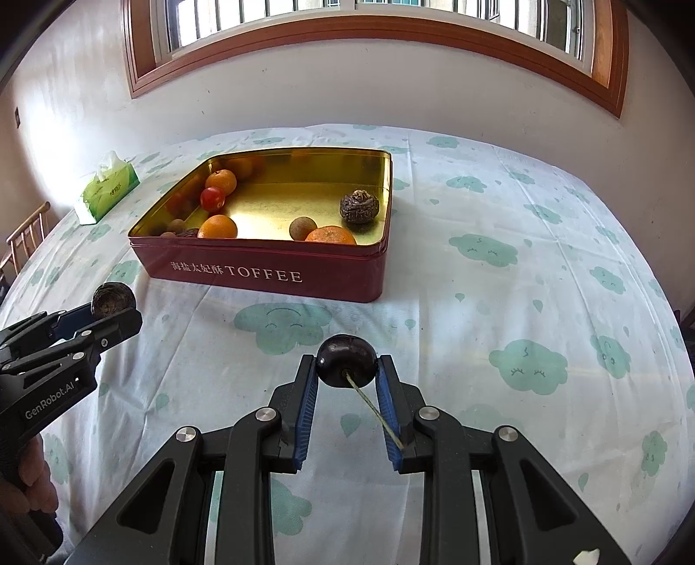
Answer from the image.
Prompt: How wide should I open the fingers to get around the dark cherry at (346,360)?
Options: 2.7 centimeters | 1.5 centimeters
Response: 2.7 centimeters

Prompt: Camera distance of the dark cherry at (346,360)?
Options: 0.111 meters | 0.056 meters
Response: 0.111 meters

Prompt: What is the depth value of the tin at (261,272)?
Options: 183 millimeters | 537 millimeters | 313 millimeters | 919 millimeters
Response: 183 millimeters

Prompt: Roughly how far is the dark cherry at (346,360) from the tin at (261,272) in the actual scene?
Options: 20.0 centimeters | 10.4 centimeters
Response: 10.4 centimeters

